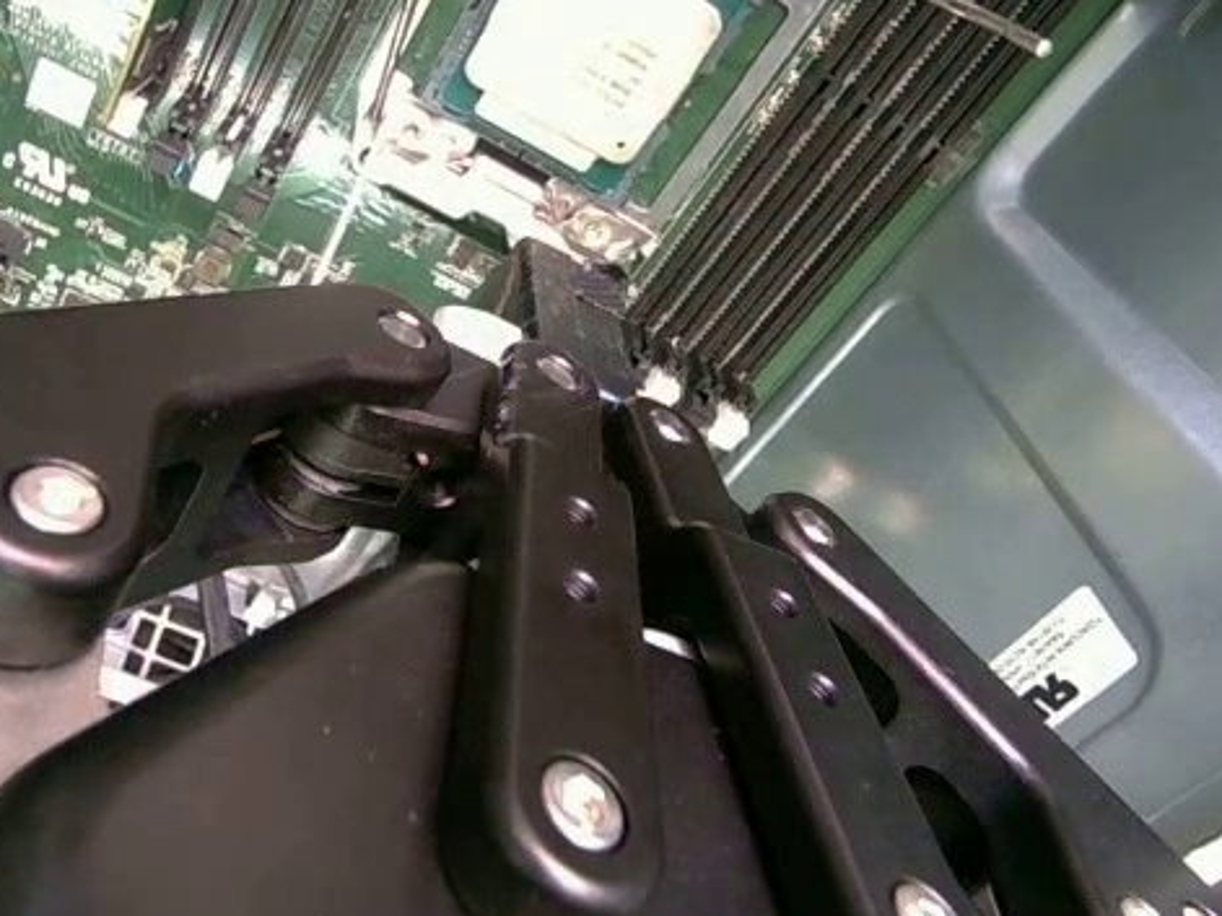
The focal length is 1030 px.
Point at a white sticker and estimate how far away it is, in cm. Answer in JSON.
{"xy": [1078, 652], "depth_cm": 15.6}
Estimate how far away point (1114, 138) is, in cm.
20.4
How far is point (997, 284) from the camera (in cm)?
21.0
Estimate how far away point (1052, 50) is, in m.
0.21
